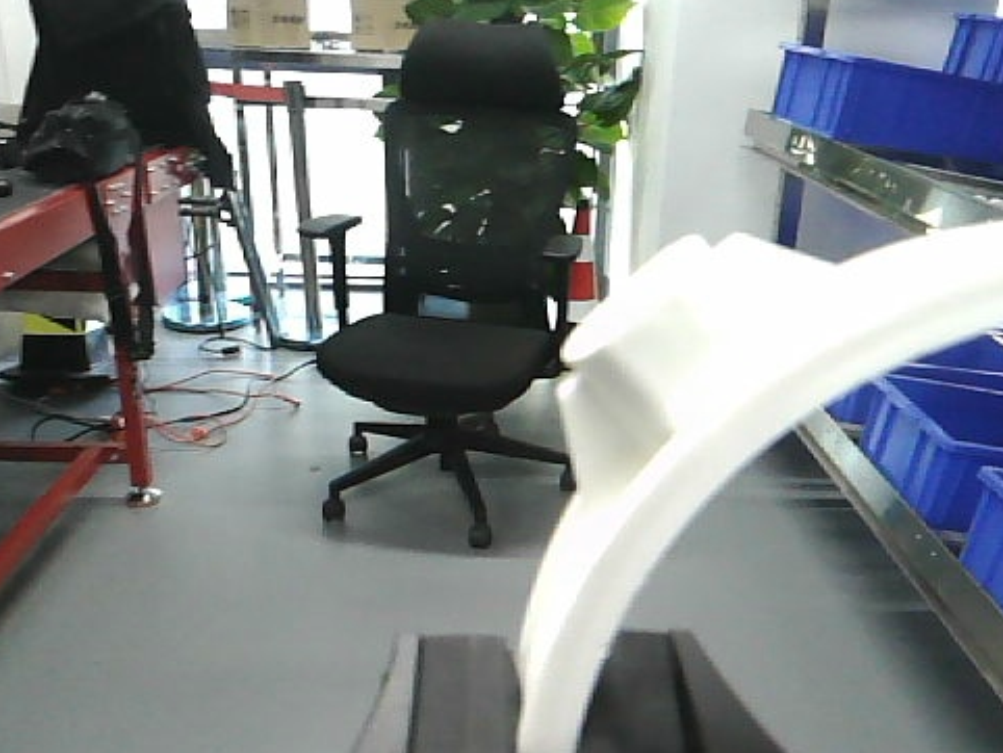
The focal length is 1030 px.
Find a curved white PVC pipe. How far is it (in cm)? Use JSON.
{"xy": [731, 338], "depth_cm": 9.1}
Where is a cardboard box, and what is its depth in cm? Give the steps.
Position in the image: (263, 19)
Edges: (230, 18), (307, 22)
Apparent span = √((307 − 230)² + (22 − 18)²) = 77 px
True span ≈ 21.8 cm
Depth = focal length × true span / apparent span = 1030 × 21.8 / 77 = 291.6 cm
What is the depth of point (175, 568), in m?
2.141
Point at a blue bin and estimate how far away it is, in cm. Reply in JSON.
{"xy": [933, 431], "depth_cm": 168.3}
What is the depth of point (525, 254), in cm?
240.3
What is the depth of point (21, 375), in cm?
289.8
